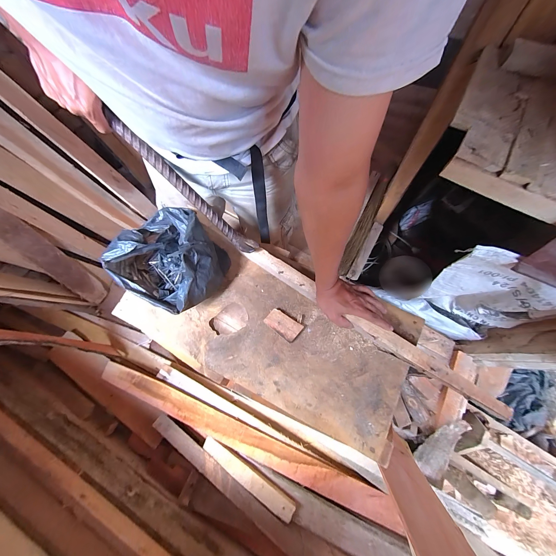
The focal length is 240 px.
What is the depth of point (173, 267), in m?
0.461
